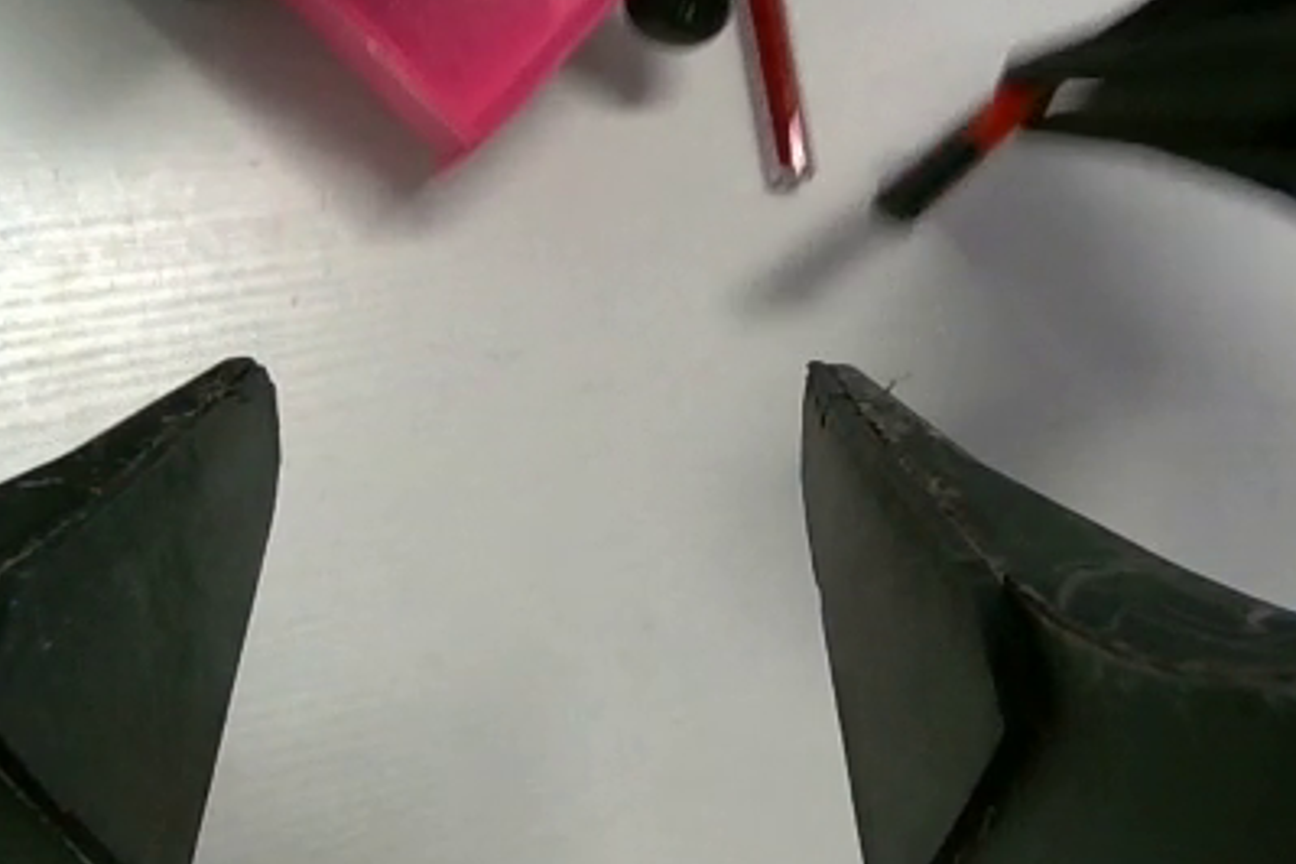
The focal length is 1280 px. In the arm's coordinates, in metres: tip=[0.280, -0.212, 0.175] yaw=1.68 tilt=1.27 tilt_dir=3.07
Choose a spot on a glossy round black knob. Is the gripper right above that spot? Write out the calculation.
Glossy round black knob: at (680, 4)
Going straight down, the gripper lands at: (192, 527)
Error right in the picture ~ 0.101 m
Error up in the picture ~ 0.137 m
Picture right, in the arm's axes = (cos(yaw), sin(yaw)) = (cos(1.68), sin(1.68)) = (-0.109, 0.994)
Picture up, in the arm's axes = (-sin(yaw), cos(yaw)) = (-0.994, -0.109)
Move = error right * picture right + error up * picture up = 0.101 * (-0.109, 0.994) + 0.137 * (-0.994, -0.109) = (-0.147, 0.085) m
New position = tip + move = (0.280, -0.212) + (-0.147, 0.085) = (0.133, -0.127) m
Length of the move = sqrt((-0.147)**2 + 0.085**2) = 0.170 m
Lined up (within 0.02 m)? 0.170 >= 0.02, so no
